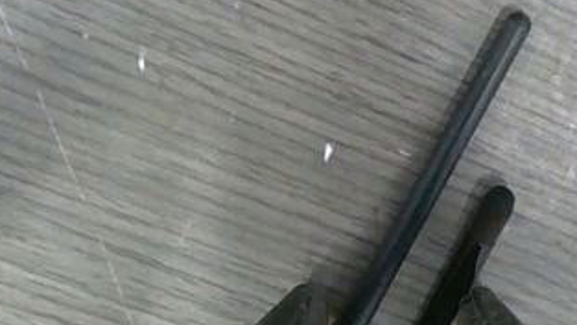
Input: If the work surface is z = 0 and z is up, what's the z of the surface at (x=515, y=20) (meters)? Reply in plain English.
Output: It's 0.000 meters up.
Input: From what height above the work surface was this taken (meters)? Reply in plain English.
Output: The camera is at 0.134 meters.
